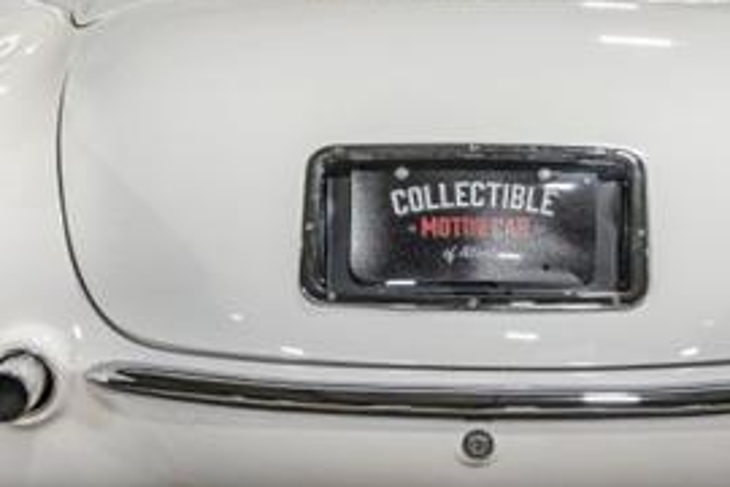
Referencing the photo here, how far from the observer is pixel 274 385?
98.5 inches

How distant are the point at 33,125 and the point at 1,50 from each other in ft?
0.60

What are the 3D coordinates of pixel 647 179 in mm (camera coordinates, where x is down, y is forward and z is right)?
(-76, 2565, 339)

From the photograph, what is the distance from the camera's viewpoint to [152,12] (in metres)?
2.87

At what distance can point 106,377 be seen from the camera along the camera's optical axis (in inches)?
100

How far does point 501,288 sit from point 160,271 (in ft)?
1.34

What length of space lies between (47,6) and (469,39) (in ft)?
2.30

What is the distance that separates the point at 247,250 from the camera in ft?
8.43

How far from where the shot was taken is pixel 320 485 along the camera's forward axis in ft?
8.30

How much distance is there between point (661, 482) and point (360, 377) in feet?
1.22

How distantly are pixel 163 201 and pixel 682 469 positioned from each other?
2.29 feet

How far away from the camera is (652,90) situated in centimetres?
263

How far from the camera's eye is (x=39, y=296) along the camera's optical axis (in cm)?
261

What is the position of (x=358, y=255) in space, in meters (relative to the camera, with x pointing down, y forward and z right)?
(0.01, 2.56, -0.01)

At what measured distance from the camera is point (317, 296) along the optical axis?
255 cm

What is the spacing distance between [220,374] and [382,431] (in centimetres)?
20

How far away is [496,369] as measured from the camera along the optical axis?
2497 mm

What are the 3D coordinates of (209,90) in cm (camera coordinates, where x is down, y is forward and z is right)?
(-19, 267, -19)
